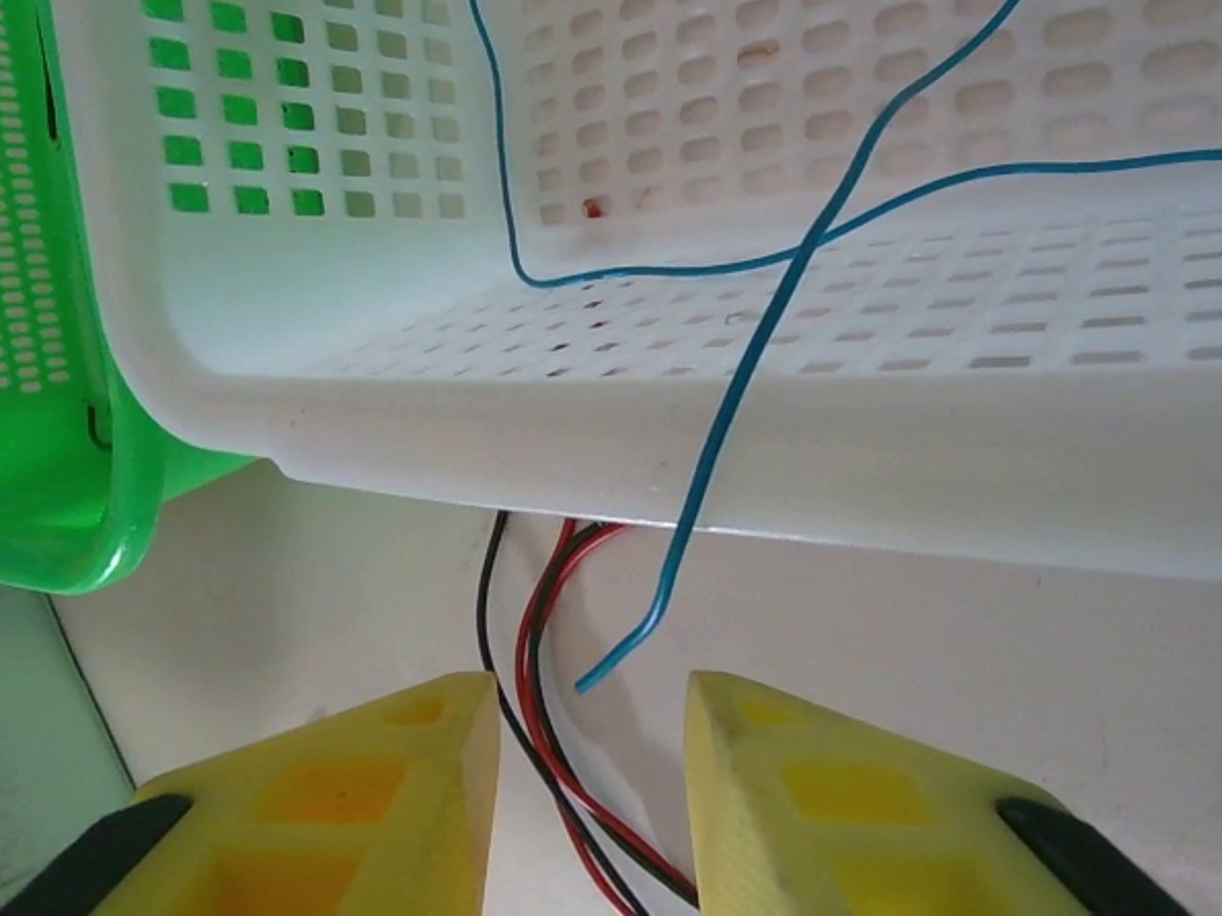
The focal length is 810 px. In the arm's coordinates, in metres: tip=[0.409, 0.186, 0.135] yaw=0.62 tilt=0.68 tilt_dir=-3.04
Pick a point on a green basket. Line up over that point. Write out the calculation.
Green basket: pixel (54, 434)
Going straight down, the gripper lands at: (878, 508)
Gap right in the image ≈ -0.379 m
Gap up in the image ≈ -0.018 m, ignoring height (the point only appears above the landing spot because of the viewpoint)
Image right, in the arm's axes = (cos(yaw), sin(yaw)) = (cos(0.62), sin(0.62)) = (0.814, 0.581)
Image up, in the arm's axes = (-sin(yaw), cos(yaw)) = (-0.581, 0.814)
Move = gap right × image right + gap up × image up = -0.379 × (0.814, 0.581) + (-0.018) × (-0.581, 0.814) = (-0.298, -0.235) m
Goal = tip + move = (0.409, 0.186) + (-0.298, -0.235) = (0.111, -0.049) m
Distance to move = √((-0.298)² + (-0.235)²) = 0.380 m
Lined up before the move (within 0.02 m)? 0.380 ≥ 0.02, so no
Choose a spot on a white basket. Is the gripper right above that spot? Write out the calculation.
White basket: pixel (1003, 372)
Going straight down, the gripper lands at: (878, 508)
Gap right in the image ≈ 0.037 m
Gap up in the image ≈ 0.040 m
Image right, in the arm's axes = (cos(yaw), sin(yaw)) = (cos(0.62), sin(0.62)) = (0.814, 0.581)
Image up, in the arm's axes = (-sin(yaw), cos(yaw)) = (-0.581, 0.814)
Move = gap right × image right + gap up × image up = 0.037 × (0.814, 0.581) + 0.040 × (-0.581, 0.814) = (0.007, 0.054) m
Goal = tip + move = (0.409, 0.186) + (0.007, 0.054) = (0.416, 0.240) m
Distance to move = √(0.007² + 0.054²) = 0.054 m
Lined up (within 0.02 m)? 0.054 ≥ 0.02, so no
